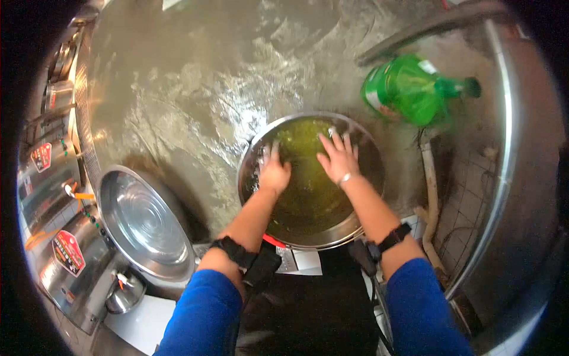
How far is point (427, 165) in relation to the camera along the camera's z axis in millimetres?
653

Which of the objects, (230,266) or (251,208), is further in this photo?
(251,208)

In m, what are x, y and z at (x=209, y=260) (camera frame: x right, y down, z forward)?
(-0.120, 0.104, 0.223)

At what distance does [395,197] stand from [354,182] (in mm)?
655

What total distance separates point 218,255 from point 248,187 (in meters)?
0.244

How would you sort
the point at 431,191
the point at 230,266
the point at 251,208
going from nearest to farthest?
1. the point at 230,266
2. the point at 251,208
3. the point at 431,191

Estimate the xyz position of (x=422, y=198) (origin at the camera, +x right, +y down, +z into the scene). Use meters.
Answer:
(0.677, 0.061, 0.781)

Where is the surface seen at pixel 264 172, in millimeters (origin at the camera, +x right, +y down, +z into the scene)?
(-67, -34, 405)

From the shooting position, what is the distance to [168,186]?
2.441 feet

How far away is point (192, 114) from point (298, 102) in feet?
1.409

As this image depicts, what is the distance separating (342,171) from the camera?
0.384 metres

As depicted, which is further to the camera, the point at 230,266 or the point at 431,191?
the point at 431,191

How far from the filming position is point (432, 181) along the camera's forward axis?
2.154ft

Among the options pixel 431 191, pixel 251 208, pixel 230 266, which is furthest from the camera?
pixel 431 191

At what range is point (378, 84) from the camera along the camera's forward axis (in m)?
0.444

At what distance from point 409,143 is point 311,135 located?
51.2 cm

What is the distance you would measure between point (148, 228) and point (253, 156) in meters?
0.851

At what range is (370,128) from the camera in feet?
2.267

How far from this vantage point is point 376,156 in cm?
39.0

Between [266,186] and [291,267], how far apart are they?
752 millimetres

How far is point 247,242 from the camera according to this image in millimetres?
261

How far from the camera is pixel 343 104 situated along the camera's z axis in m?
0.624
